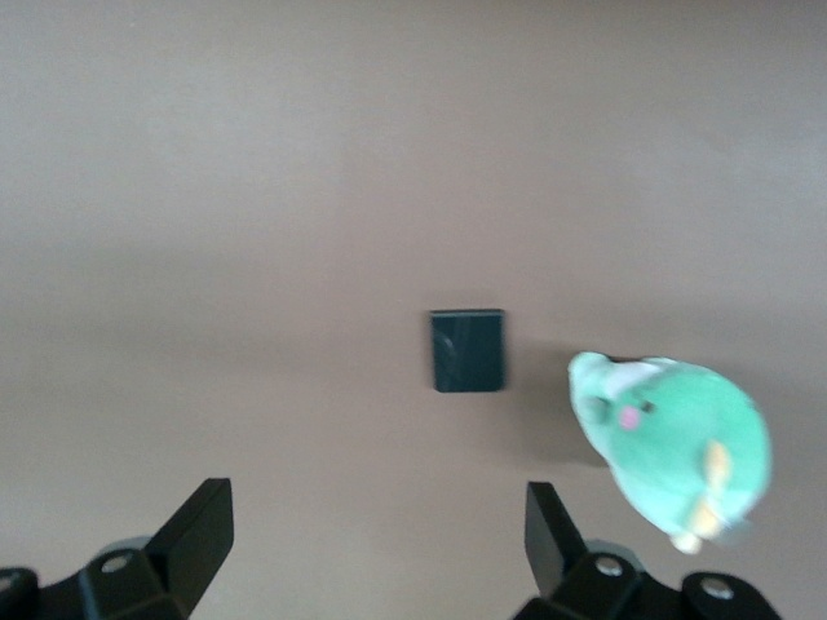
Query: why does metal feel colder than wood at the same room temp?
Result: Metal conducts heat away from your skin faster than wood does.
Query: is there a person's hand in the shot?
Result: No, no hand visible.
Query: Can you estimate how wide the object at pixel (468, 349) actually is? I need it in inches. Answer in a sentence.
Result: That'd be about 2.9 inches.
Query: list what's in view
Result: dark rectangular block, green plush toy, black gripper fingers
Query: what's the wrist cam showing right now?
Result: A dark blue-green block and a mint green plush toy sit on a plain pale surface, with two black gripper fingers at the bottom edge.
